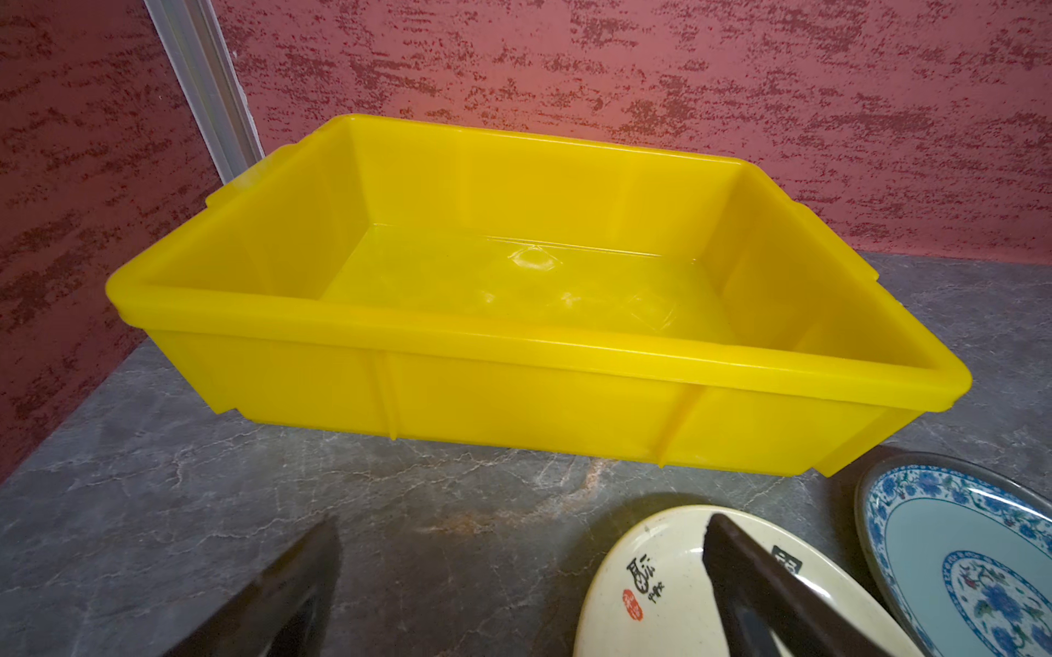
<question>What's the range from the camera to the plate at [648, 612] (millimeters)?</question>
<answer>That's 166 mm.</answer>
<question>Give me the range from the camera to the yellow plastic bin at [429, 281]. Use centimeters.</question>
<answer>The yellow plastic bin at [429, 281] sits about 31.6 cm away.</answer>
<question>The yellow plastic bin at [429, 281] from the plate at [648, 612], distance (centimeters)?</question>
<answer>Close to 25.6 cm.</answer>
